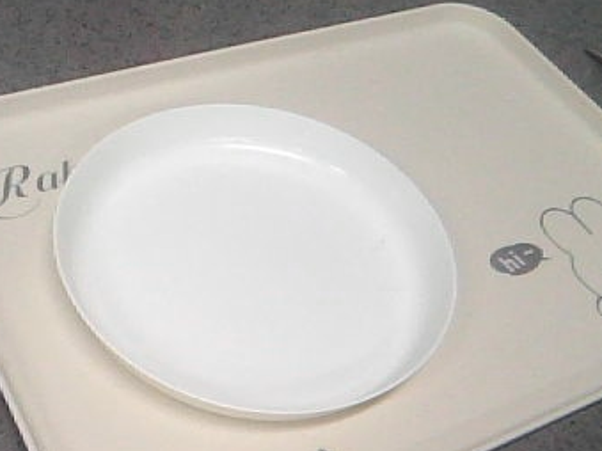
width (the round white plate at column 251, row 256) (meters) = 0.180
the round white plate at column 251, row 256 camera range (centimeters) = 40.5
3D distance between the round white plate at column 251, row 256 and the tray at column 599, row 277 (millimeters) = 174
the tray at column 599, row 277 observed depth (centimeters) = 43.0
